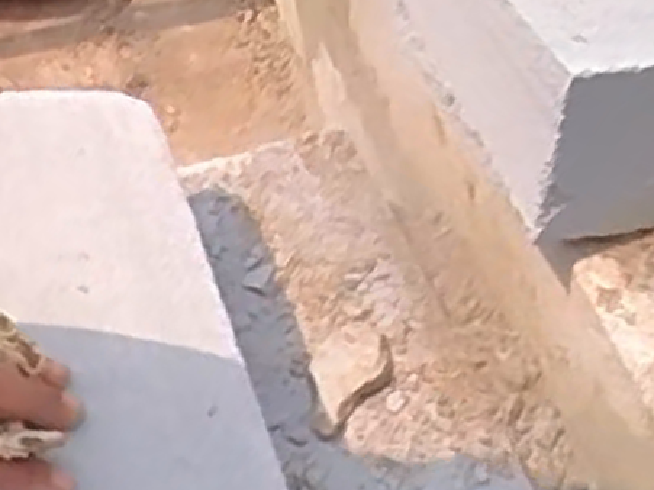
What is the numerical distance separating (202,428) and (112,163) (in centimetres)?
19.2

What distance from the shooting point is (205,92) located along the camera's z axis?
139.9cm

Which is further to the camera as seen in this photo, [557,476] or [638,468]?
[557,476]

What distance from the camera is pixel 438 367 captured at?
0.650 meters

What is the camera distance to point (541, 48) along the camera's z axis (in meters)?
0.477

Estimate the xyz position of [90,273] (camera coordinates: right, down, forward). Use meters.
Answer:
(-0.114, 0.013, 0.554)

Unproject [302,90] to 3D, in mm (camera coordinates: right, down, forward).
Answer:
(-30, -186, 1345)

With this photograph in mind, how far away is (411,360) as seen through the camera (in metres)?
0.655

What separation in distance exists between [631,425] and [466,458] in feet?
0.364

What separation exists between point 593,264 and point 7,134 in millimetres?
323

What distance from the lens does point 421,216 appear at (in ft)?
2.626

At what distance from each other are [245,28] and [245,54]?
0.051 metres

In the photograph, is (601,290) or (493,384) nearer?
(601,290)

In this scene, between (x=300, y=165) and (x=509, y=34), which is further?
(x=300, y=165)

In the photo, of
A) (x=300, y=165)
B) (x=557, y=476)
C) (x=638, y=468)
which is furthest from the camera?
(x=300, y=165)

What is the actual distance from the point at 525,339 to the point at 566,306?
0.330 feet

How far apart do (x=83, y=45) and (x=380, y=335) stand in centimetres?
93.5

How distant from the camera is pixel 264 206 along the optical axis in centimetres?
75.8

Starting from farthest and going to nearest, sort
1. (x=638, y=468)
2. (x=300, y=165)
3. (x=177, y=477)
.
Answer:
(x=300, y=165)
(x=638, y=468)
(x=177, y=477)

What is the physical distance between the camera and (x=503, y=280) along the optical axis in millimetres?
687

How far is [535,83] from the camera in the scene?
0.480 meters

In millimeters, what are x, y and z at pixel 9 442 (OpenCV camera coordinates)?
(-118, 73, 433)

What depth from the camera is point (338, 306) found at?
0.687 metres
